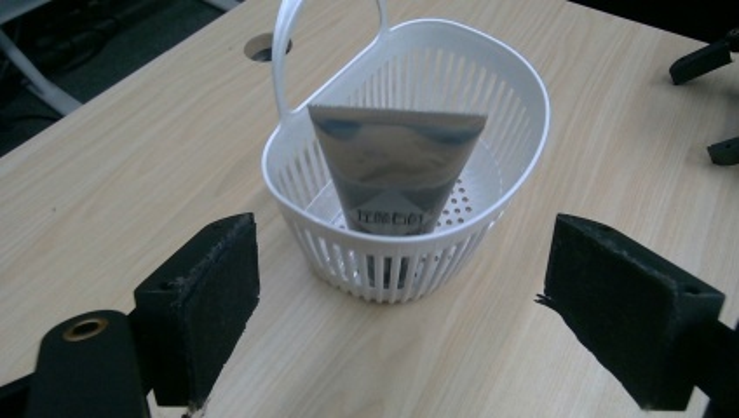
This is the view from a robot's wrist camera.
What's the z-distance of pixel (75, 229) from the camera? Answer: 27.8cm
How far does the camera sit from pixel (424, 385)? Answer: 21.8cm
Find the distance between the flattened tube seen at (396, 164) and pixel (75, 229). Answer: 26.4cm
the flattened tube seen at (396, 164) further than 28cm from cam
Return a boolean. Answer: false
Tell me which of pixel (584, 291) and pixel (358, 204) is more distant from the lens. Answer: pixel (358, 204)
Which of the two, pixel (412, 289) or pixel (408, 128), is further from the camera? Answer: pixel (412, 289)
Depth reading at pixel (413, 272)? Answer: 19.1cm
